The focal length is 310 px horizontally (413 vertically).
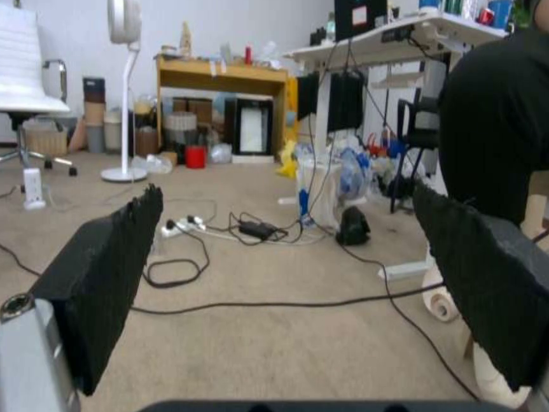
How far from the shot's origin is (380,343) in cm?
93.2

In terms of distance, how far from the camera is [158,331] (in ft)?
2.90

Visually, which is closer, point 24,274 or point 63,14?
point 24,274

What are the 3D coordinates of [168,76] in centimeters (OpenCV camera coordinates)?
(-111.8, -102.2, 321.2)

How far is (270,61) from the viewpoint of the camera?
11.489 feet

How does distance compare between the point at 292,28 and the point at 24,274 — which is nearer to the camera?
the point at 24,274

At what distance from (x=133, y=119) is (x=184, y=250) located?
2171 millimetres

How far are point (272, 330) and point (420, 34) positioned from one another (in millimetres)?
1013

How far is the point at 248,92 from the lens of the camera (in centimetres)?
373.3

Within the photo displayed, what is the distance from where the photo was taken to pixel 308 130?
4.34 m

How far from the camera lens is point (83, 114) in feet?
11.09

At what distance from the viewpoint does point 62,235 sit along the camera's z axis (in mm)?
1375

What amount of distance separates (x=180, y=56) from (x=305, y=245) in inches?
90.89

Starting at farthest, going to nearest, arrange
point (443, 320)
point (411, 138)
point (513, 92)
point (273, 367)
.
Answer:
1. point (411, 138)
2. point (443, 320)
3. point (273, 367)
4. point (513, 92)

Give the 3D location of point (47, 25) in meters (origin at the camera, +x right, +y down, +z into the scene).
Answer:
(-2.514, -1.501, 3.314)

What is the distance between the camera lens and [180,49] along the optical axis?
10.145 feet

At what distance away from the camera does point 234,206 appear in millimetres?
1981

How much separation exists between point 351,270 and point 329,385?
595mm

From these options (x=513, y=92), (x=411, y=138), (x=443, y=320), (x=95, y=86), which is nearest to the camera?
(x=513, y=92)

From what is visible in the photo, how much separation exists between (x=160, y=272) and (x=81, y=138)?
2734 mm

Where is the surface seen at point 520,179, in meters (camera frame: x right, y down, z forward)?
(0.462, -0.038, 0.594)

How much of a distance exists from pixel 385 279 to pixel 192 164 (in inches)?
82.01

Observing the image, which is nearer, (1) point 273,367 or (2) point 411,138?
(1) point 273,367
